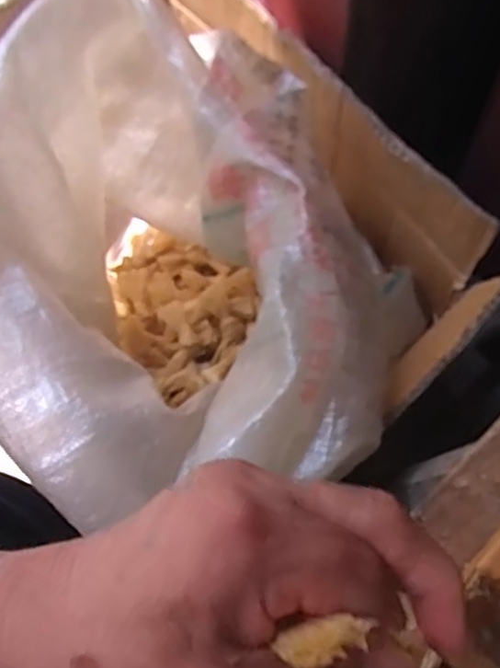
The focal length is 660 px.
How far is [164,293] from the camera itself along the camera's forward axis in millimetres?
643

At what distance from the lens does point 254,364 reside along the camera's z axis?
395 mm

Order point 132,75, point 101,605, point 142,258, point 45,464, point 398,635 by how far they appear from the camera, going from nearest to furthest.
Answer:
point 101,605
point 398,635
point 45,464
point 132,75
point 142,258

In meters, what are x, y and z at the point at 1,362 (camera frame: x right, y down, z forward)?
(-0.141, 0.017, 0.377)

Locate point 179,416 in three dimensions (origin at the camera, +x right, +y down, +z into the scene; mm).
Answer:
(-42, 50, 397)

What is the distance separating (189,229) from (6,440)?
273mm

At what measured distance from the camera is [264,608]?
15.8cm

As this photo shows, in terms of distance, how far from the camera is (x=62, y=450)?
36.9cm

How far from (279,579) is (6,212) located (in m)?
0.35

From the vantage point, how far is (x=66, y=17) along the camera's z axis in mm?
427

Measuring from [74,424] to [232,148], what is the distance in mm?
206

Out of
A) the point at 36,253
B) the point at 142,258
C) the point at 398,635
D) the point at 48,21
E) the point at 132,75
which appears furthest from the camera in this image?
the point at 142,258

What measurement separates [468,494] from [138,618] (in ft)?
0.75

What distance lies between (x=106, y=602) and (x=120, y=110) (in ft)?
1.53

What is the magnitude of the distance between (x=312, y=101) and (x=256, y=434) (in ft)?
1.05

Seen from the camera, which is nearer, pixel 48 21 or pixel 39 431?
pixel 39 431

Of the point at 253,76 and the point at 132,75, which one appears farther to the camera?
the point at 132,75

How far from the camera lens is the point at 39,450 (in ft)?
1.21

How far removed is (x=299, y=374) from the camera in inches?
14.39

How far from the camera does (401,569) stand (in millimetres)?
184

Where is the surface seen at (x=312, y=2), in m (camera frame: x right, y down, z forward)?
(0.051, -0.268, 0.552)

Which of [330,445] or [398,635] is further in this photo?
[330,445]

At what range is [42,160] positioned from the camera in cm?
44.4
